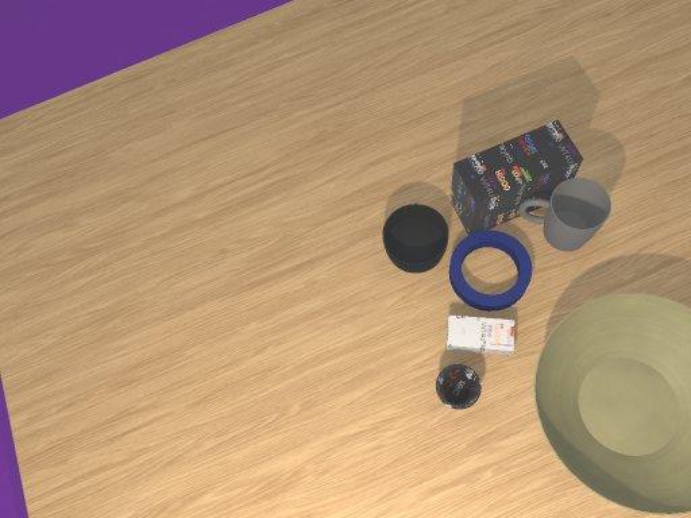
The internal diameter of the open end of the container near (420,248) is 8.5 centimetres.
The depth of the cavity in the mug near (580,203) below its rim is 8.3 centimetres.
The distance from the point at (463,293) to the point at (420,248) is 9.0 centimetres.
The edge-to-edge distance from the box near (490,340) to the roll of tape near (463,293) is 1.7 centimetres.
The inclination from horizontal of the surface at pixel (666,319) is 50 degrees.
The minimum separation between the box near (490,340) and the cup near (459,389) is 2.8 centimetres.
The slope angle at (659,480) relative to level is 42 degrees.
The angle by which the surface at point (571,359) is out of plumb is 49 degrees.
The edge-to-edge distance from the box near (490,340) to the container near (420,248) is 7.1 centimetres.
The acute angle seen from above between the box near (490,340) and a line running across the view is 6 degrees.
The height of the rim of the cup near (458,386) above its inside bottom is 3.9 centimetres.
